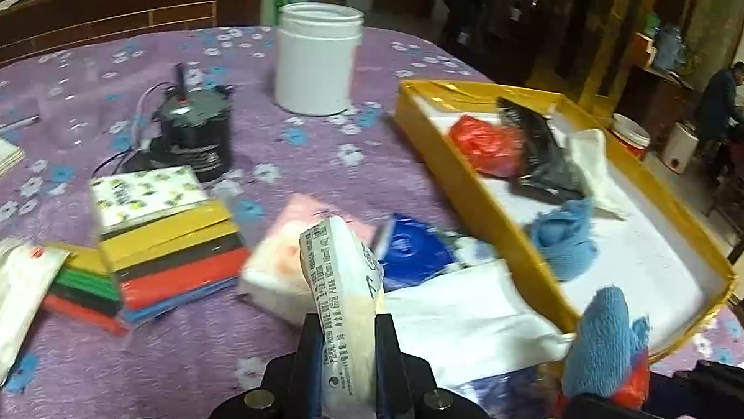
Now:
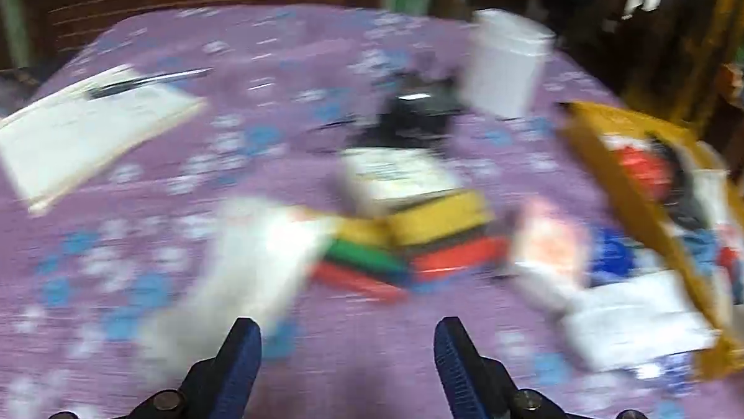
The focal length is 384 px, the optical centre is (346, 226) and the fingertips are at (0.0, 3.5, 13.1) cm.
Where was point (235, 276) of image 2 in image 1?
out of view
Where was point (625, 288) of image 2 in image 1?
[415, 293]
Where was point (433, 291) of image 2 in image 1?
[156, 318]
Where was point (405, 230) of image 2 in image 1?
[114, 256]
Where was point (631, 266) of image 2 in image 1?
[449, 261]
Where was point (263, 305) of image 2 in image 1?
[2, 339]
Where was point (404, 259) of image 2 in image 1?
[119, 285]
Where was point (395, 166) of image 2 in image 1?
[135, 189]
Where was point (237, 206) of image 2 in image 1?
[2, 248]
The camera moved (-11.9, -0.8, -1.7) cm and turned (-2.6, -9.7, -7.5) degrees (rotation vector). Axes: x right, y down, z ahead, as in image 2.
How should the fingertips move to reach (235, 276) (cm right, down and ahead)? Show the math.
In image 1: out of view, so can't triangulate
Depth ≈ 16.4 cm
Right of the camera ≈ -4.9 cm
Down from the camera ≈ 2.3 cm
Offset = (right, down, depth) − fingertips = (-4.9, 2.3, 16.4) − (0.0, 3.5, 13.1) = (-4.9, -1.2, 3.3) cm
Would the fingertips close on that exact spot? no
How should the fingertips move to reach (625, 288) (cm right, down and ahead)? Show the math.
In image 1: (415, 293)
Lens distortion: too large to triangulate
Depth ≈ 19.6 cm
Right of the camera ≈ 18.0 cm
Down from the camera ≈ 4.0 cm
Offset = (right, down, depth) − fingertips = (18.0, 4.0, 19.6) − (0.0, 3.5, 13.1) = (18.0, 0.5, 6.5) cm
Would the fingertips close on that exact spot? no
